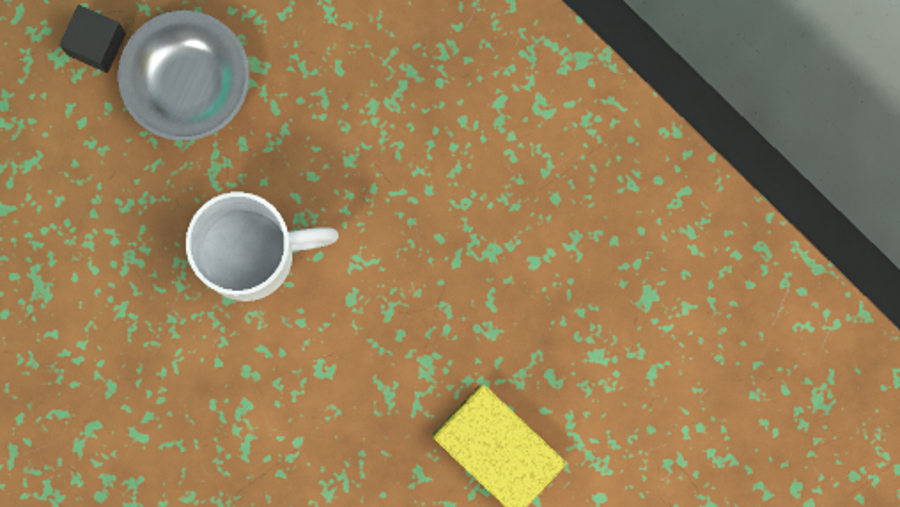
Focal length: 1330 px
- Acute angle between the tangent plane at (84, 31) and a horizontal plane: 0°
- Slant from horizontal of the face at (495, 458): 0°
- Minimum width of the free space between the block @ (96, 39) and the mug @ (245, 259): 14.5cm
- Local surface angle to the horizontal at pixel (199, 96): 0°
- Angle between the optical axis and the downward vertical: 7°
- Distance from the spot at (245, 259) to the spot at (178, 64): 16.5cm
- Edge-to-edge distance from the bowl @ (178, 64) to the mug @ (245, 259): 5.7cm
